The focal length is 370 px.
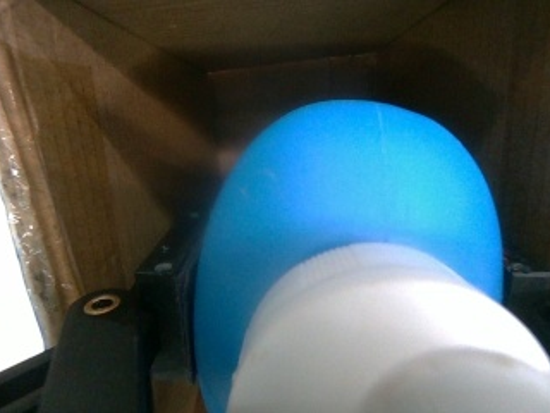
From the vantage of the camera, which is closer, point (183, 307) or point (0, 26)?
point (0, 26)

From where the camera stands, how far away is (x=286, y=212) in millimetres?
70

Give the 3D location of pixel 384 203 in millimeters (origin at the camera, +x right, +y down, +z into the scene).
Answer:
(20, 0, 69)

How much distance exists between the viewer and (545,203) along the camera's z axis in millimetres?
74

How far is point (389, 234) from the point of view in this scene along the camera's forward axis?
0.069 m

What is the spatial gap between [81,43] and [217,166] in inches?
5.11

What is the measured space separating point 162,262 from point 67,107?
0.035m

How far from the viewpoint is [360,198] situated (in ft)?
0.225

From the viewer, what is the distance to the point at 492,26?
0.091 m

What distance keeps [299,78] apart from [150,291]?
6.67 inches

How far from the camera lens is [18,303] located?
10.43 inches

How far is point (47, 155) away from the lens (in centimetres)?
6.3

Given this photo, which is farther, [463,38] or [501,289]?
[463,38]

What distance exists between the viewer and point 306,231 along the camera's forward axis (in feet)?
0.229

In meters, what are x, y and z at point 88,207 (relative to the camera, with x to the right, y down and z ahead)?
(-0.034, 0.000, 0.069)

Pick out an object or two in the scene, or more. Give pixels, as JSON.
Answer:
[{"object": "white ribbed cap", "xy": [353, 258]}]

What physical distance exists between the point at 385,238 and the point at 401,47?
0.422 ft

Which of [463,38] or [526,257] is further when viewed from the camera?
[463,38]
